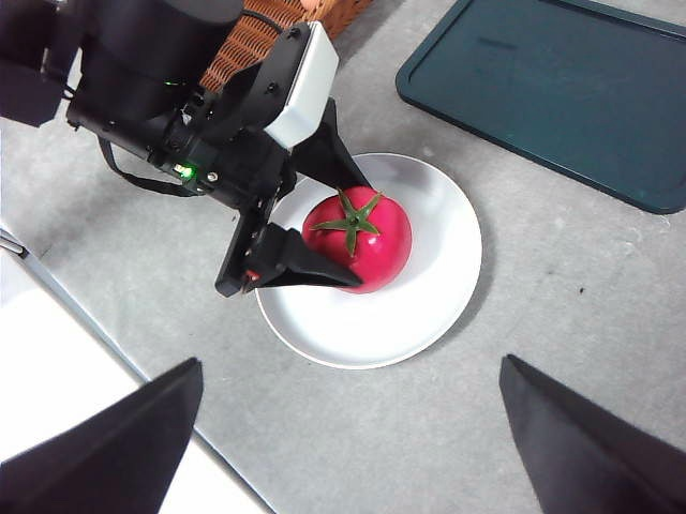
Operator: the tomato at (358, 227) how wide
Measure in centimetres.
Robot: About 6.2 centimetres.
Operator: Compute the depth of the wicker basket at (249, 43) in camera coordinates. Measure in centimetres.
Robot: About 53.0 centimetres.
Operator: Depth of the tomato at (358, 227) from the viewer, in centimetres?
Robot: About 33.0 centimetres.
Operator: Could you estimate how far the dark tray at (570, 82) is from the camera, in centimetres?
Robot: About 40.8 centimetres.
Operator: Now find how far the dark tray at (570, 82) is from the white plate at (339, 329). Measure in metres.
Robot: About 0.282 metres.
